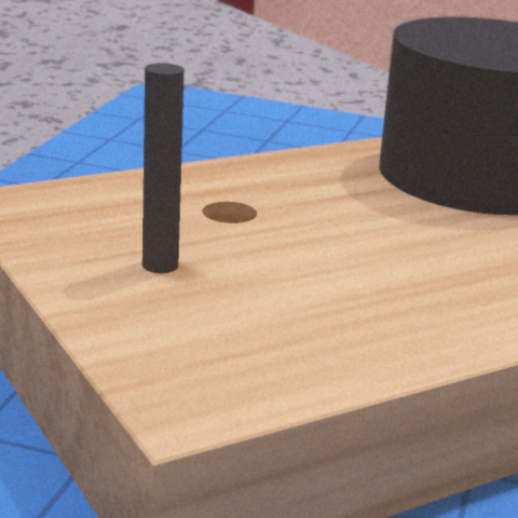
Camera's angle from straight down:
65°
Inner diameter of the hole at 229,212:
1.3cm
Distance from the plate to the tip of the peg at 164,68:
4.3cm
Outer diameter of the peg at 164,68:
0.8cm
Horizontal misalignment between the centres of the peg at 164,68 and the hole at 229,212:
3.4cm
